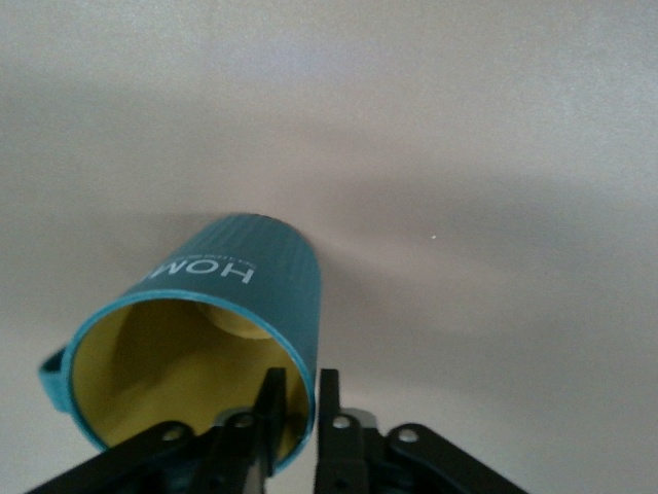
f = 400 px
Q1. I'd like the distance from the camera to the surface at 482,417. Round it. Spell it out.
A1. Twenty-four centimetres

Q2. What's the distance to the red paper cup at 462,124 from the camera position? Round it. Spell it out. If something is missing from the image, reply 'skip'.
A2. skip

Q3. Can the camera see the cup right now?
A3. Yes

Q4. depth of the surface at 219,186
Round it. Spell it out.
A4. Twenty centimetres

